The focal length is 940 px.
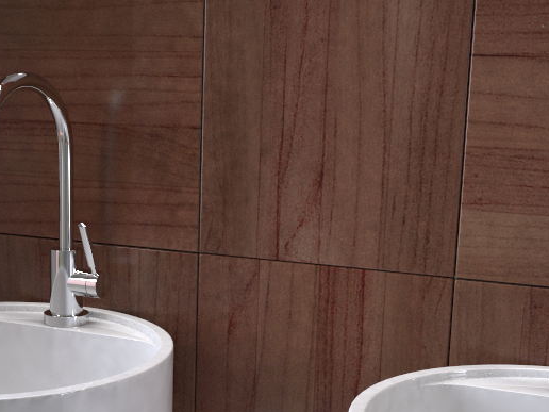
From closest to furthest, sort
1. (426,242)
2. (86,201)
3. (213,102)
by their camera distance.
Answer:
(426,242)
(213,102)
(86,201)

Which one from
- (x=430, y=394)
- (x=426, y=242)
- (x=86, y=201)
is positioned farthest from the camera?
(x=86, y=201)

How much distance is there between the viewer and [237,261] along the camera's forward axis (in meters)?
1.15

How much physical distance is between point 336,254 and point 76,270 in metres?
0.33

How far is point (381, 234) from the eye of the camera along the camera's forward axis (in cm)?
109

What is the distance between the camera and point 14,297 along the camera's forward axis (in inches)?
50.1

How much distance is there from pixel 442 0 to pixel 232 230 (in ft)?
1.18

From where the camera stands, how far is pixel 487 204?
104cm

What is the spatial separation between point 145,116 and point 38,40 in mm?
179

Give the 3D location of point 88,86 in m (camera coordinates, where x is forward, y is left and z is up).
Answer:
(1.20, 0.24, 0.15)

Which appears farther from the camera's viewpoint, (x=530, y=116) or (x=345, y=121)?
(x=345, y=121)

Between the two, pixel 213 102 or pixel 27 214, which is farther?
pixel 27 214

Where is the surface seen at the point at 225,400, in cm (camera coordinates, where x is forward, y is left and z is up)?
(118, 6, -25)

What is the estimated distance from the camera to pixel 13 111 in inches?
48.9

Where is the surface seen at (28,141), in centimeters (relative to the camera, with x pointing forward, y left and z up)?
(124, 32, 9)

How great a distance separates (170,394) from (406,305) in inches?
11.4

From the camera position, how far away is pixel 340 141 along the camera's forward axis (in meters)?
1.09

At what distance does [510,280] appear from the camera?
1.04 m

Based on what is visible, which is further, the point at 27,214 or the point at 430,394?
the point at 27,214

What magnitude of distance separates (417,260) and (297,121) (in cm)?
21

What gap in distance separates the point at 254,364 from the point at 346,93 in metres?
0.35

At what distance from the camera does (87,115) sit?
3.95 feet

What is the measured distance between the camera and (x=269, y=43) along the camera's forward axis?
3.65 feet
